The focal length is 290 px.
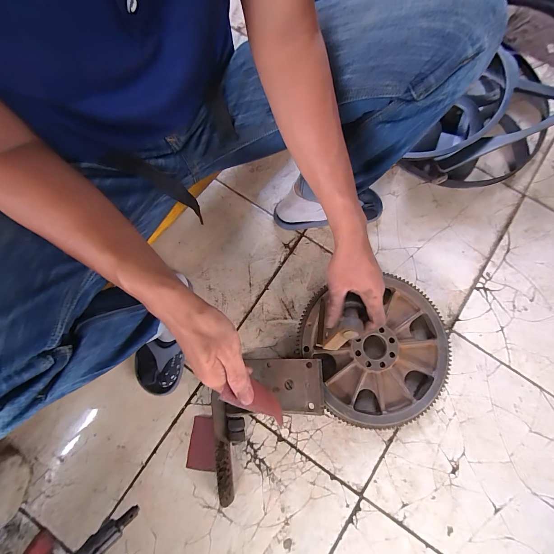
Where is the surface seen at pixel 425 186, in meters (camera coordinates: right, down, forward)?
(0.374, -0.227, 0.735)

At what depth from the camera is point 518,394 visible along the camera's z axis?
0.65m

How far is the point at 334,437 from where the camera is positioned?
61.9cm

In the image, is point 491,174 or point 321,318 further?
point 491,174

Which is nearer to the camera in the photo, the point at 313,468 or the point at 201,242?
the point at 313,468

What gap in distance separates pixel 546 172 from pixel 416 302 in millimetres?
525

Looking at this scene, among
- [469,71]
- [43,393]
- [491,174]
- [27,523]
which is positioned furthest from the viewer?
[491,174]

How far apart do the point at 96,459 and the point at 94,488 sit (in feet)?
0.17

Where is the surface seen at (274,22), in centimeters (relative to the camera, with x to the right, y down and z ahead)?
(-0.2, -24.3, 27.7)

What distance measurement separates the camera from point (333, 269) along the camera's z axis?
38.7 cm

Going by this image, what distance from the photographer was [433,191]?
2.409 feet

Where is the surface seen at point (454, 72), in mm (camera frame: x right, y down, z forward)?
(194, -223, 317)

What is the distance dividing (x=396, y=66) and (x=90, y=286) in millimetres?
419

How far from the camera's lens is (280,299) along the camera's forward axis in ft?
2.23

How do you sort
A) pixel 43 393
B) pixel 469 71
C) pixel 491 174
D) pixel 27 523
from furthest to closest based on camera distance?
pixel 491 174 → pixel 27 523 → pixel 469 71 → pixel 43 393

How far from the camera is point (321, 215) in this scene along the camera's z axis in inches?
24.33

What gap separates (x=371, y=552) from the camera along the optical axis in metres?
0.58

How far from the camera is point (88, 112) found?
0.29m

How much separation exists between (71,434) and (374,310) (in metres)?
0.67

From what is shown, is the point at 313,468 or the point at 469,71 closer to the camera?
the point at 469,71

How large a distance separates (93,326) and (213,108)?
326mm

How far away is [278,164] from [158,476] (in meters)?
0.75

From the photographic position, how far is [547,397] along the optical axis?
646 mm
